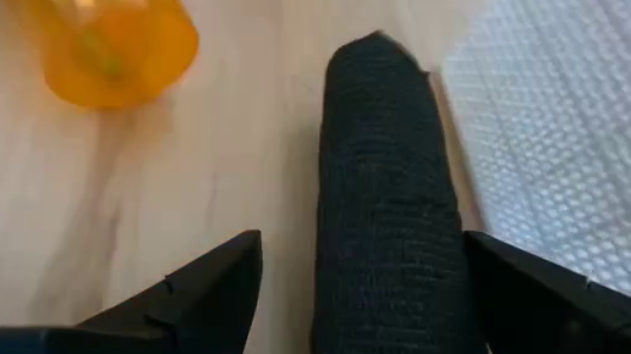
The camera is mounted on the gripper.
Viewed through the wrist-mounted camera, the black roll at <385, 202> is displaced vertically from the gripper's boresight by two centimetres up.
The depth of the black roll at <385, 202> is nine centimetres.
